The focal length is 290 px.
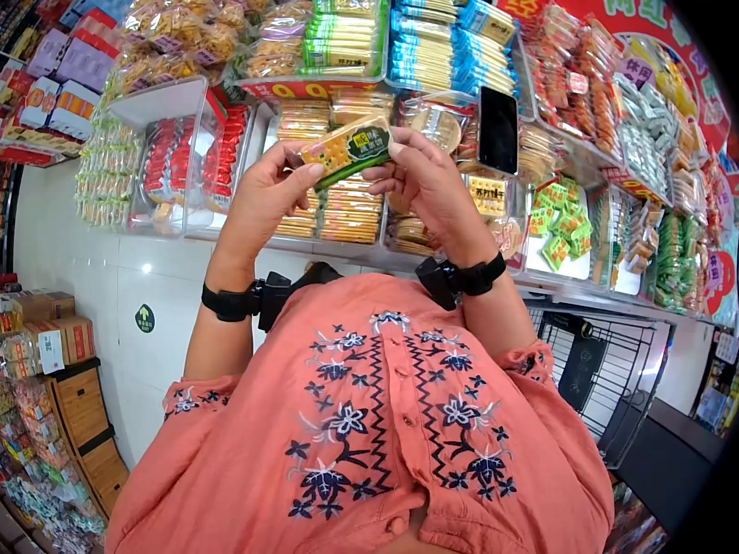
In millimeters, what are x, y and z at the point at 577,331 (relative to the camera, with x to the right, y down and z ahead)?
(752, 190, 796)

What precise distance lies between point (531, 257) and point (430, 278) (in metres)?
0.388

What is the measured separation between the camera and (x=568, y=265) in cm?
58.1

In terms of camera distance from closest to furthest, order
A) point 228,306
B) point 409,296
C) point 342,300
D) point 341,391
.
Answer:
point 341,391 < point 228,306 < point 342,300 < point 409,296

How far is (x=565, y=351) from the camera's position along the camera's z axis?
877 millimetres

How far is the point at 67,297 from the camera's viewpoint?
1.213m

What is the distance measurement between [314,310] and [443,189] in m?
0.184

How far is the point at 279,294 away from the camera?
1.030ft

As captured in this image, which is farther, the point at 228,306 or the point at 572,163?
the point at 572,163

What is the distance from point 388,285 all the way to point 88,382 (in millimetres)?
2231

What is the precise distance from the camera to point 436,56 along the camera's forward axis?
0.408m

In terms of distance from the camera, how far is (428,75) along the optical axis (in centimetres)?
40.4

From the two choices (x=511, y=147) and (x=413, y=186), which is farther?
(x=511, y=147)

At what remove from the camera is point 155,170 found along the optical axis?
0.487 m

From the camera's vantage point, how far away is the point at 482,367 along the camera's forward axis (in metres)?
0.229

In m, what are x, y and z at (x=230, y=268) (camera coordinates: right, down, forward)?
(-0.144, -0.009, 0.271)

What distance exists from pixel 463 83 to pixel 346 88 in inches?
8.62

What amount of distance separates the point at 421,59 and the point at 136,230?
2.404ft

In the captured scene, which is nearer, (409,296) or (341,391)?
(341,391)

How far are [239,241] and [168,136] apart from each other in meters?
0.474

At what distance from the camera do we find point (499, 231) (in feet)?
1.576

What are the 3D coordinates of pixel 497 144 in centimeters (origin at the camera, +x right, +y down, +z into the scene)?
(21.6, -21.0, 39.2)

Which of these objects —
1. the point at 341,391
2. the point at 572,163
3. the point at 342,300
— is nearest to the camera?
the point at 341,391
